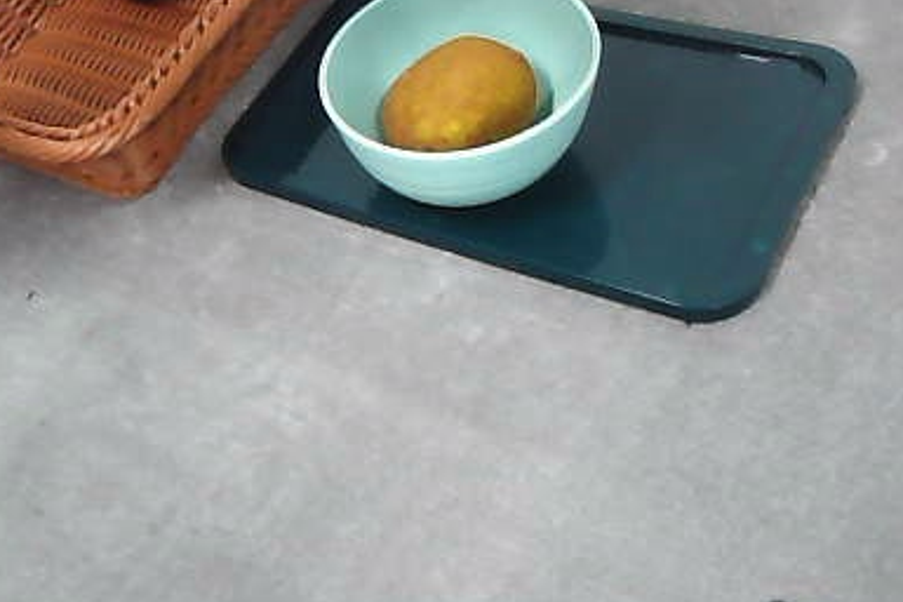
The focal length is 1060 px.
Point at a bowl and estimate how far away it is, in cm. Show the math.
Position in the image: (511, 5)
Edges: (352, 152), (588, 10)
Apparent size = √((588 − 352)² + (152 − 10)²) = 275 px
Actual size ≈ 11.7 cm
Depth = focal length × actual size ÷ apparent size = 1060 × 11.7 ÷ 275 = 45.1 cm
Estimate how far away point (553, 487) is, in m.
0.394
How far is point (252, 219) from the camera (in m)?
0.504
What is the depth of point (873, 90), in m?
0.474
